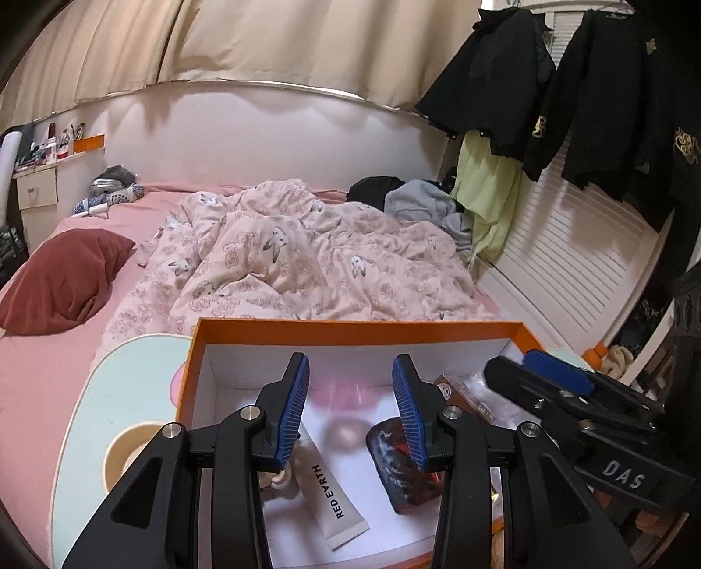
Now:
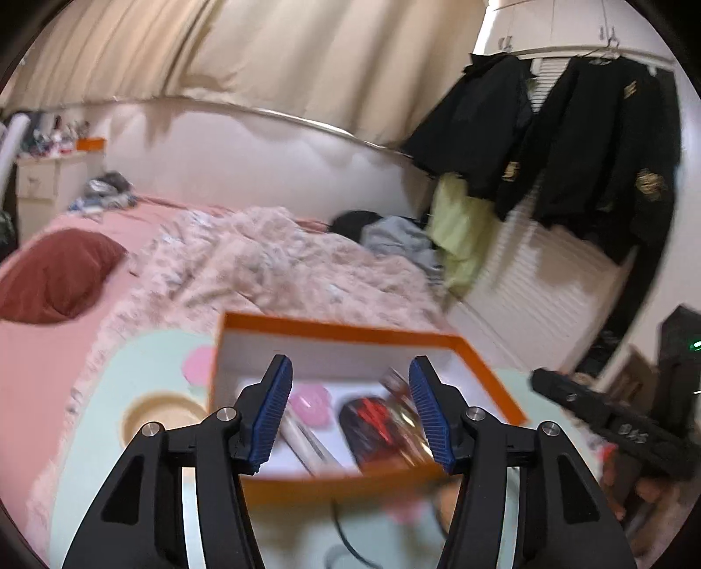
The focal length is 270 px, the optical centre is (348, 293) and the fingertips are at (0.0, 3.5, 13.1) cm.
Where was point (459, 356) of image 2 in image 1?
[515, 345]
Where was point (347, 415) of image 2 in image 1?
[376, 443]
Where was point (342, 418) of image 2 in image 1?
[370, 445]
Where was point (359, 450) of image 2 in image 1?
[392, 487]
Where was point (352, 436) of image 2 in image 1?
[383, 470]
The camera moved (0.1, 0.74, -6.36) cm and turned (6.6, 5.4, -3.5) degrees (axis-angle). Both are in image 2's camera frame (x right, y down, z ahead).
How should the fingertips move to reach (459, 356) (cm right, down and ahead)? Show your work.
Same point in image 1: (515, 345)
Lens distortion: significant, but it mostly cancels in the depth
Without the rotation = (515, 345) rotated by (-6.6, -5.4, 3.5) degrees = (482, 384)
Shift in y = 384 − 356 = 28 px
Pixels from centre = 384 − 293 = 91 px
Depth = (focal length × move down − pixels from centre × move ahead) ÷ shift = (270 × 0.74 − 91 × (-6.36)) ÷ 28 = (199.8 − (-578.76)) ÷ 28 = 778.56 ÷ 28 = 27.8 cm
Right of the camera ≈ 12.4 cm
Down from the camera ≈ 7.1 cm
Offset = (right, down, depth) − fingertips = (12.4, 7.1, 27.8) − (0.0, 3.5, 13.1) = (12.4, 3.6, 14.7) cm
Is that point where the fingertips would close? no
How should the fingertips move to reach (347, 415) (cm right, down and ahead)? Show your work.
Same point in image 1: (376, 443)
Lens distortion: significant, but it mostly cancels in the depth
Without the rotation = (376, 443) rotated by (-6.6, -5.4, 3.5) degrees = (341, 487)
Shift in y = 487 − 415 = 72 px
Pixels from centre = 487 − 293 = 194 px
Depth = (focal length × move down − pixels from centre × move ahead) ÷ shift = (270 × 0.74 − 194 × (-6.36)) ÷ 72 = (199.8 − (-1233.84)) ÷ 72 = 1433.64 ÷ 72 = 19.9 cm
Right of the camera ≈ -0.1 cm
Down from the camera ≈ 9.7 cm
Offset = (right, down, depth) − fingertips = (-0.1, 9.7, 19.9) − (0.0, 3.5, 13.1) = (-0.1, 6.2, 6.8) cm
Is that point where the fingertips would close? no
